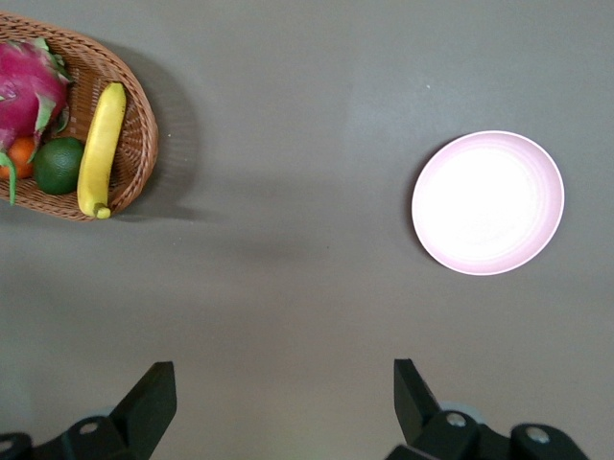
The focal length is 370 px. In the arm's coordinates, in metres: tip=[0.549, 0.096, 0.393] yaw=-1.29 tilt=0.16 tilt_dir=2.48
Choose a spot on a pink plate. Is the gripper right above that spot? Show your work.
Pink plate: pixel (489, 198)
Spot straight below the gripper: (334, 216)
Offset right in the picture ≈ 0.216 m
Offset up in the picture ≈ 0.028 m
Picture right, in the arm's axes = (cos(yaw), sin(yaw)) = (cos(-1.29), sin(-1.29)) = (0.277, -0.961)
Picture up, in the arm's axes = (-sin(yaw), cos(yaw)) = (0.961, 0.277)
Move = offset right · picture right + offset up · picture up = 0.216 · (0.277, -0.961) + 0.028 · (0.961, 0.277) = (0.087, -0.200) m
New position = tip + move = (0.549, 0.096) + (0.087, -0.200) = (0.636, -0.104) m
Distance to move = √(0.087² + (-0.200)²) = 0.218 m
Lined up (within 0.02 m)? 0.218 ≥ 0.02, so no
